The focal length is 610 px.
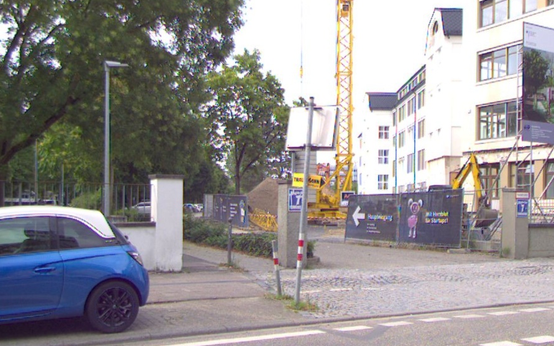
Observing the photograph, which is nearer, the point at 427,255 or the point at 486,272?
the point at 486,272

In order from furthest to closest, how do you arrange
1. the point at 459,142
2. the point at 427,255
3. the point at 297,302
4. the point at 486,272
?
the point at 459,142 → the point at 427,255 → the point at 486,272 → the point at 297,302

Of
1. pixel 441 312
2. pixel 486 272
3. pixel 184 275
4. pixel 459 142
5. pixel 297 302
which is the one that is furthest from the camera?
pixel 459 142

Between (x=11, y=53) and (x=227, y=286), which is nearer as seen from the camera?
(x=227, y=286)

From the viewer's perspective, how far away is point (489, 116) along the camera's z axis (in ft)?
147

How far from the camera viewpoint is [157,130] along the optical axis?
61.4ft

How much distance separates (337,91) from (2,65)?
91.8ft

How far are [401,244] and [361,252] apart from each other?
4427 mm

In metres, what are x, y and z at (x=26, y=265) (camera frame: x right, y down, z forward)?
(-2.81, 1.00, 6.89)

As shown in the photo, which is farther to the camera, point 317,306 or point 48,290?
point 317,306

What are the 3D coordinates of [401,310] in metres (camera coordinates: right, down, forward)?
(1.88, 2.01, 9.16)

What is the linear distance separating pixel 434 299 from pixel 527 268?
5.76 metres

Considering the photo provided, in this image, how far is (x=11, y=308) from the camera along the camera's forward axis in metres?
6.84

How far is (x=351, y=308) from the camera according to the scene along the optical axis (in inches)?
351

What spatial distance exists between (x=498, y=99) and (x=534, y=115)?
2789cm

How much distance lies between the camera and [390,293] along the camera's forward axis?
10.7 metres

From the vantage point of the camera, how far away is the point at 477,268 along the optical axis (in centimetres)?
1422

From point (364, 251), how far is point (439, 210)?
3860mm

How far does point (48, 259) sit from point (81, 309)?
73 cm

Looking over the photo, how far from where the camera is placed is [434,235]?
20346 mm

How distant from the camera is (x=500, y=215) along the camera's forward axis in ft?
58.1

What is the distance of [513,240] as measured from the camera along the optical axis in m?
17.5

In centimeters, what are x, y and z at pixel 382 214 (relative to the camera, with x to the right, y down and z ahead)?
(406, 154, 2335)
